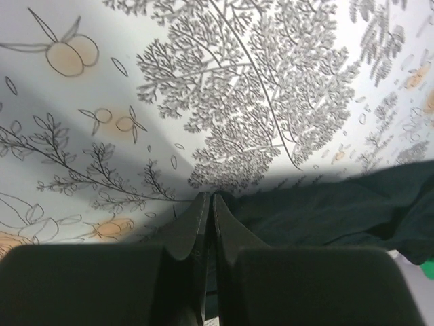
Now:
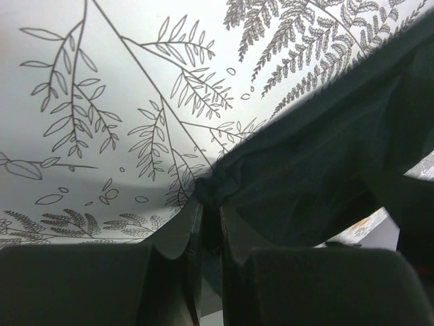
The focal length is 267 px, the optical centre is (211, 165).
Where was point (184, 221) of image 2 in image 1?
on the gripper
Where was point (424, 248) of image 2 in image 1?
out of view
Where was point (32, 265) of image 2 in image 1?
on the gripper
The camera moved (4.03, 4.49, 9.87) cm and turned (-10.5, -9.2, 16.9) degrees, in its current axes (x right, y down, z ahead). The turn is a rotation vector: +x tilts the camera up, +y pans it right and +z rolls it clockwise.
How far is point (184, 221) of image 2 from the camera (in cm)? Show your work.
Same point in image 1: it moves with the camera, so can't triangulate
Depth ≈ 9.9 cm
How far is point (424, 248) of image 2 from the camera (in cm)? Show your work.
Same point in image 1: out of view, so can't triangulate
Depth ≈ 22.5 cm
